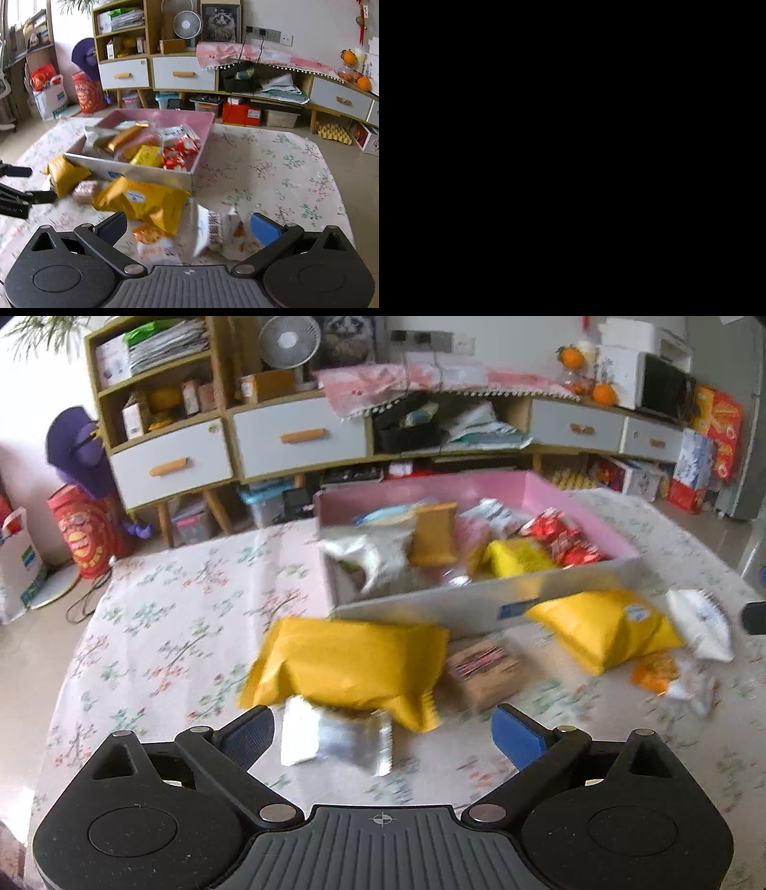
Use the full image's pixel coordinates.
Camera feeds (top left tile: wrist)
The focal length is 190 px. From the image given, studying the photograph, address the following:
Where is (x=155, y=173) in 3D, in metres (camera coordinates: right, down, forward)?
(-0.047, 0.025, 0.254)

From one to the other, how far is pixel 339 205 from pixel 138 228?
318mm

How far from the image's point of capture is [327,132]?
990 mm

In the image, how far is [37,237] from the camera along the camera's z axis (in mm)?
60

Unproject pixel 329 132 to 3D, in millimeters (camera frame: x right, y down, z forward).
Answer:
(924, -164, 996)

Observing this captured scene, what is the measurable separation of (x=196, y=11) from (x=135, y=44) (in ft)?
1.471

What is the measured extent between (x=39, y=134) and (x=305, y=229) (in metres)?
1.711

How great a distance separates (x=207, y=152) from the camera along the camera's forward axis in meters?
0.359

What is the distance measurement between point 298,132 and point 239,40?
68.7 centimetres

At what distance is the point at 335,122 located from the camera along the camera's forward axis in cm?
105.4

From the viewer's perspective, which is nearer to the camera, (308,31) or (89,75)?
(308,31)

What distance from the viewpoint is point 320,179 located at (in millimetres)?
290

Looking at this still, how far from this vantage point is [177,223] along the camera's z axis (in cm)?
21.6

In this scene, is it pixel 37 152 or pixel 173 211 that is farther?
pixel 37 152

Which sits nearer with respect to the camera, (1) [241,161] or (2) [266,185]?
(2) [266,185]

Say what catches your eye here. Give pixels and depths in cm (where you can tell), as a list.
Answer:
- pink box (207, 126)
- orange-white pack (151, 240): 20.1 cm
- white pack (212, 233): 18.0 cm
- yellow bag (144, 199): 21.5 cm

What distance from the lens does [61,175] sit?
26.6 cm

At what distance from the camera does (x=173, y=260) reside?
182mm
